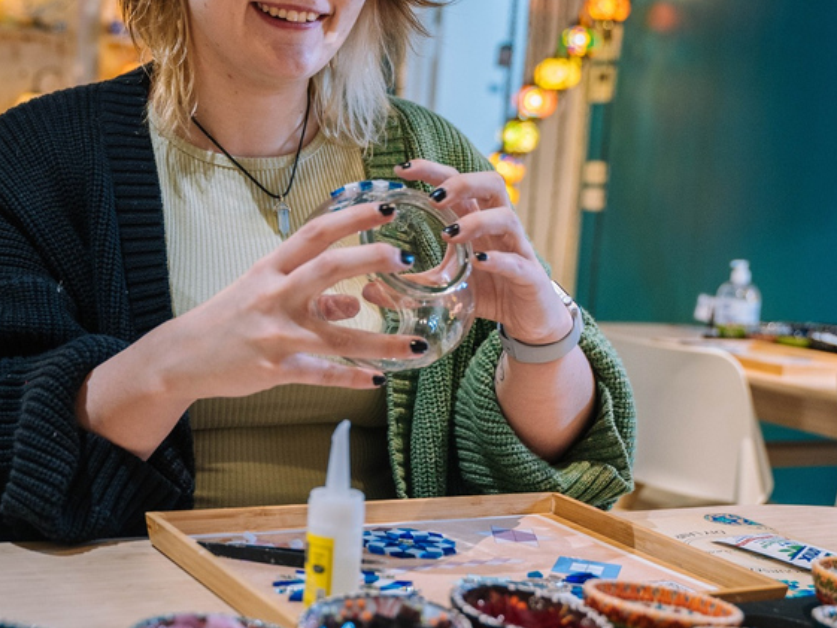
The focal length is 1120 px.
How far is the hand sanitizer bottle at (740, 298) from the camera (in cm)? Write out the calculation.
Endpoints: (743, 258), (734, 336)
True size ~ 25.6 cm
Size in pixels = sqrt((743 - 734)**2 + (336 - 258)**2) = 79 px
Depth = focal length * true size / size in pixels = 1120 * 25.6 / 79 = 362.9 cm
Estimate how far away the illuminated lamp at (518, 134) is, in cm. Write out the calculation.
Endpoints: (501, 136), (539, 136)
True size ~ 19.3 cm
Size in pixels = 539 - 501 = 38 px
Depth = focal length * true size / size in pixels = 1120 * 19.3 / 38 = 568.8 cm
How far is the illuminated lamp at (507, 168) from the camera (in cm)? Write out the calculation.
Endpoints: (494, 152), (521, 181)
True size ~ 19.7 cm
Size in pixels = sqrt((521 - 494)**2 + (181 - 152)**2) = 40 px
Depth = focal length * true size / size in pixels = 1120 * 19.7 / 40 = 551.6 cm
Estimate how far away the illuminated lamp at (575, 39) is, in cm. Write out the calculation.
Endpoints: (561, 41), (593, 41)
True size ~ 15.8 cm
Size in pixels = 593 - 561 = 32 px
Depth = focal length * true size / size in pixels = 1120 * 15.8 / 32 = 553.0 cm
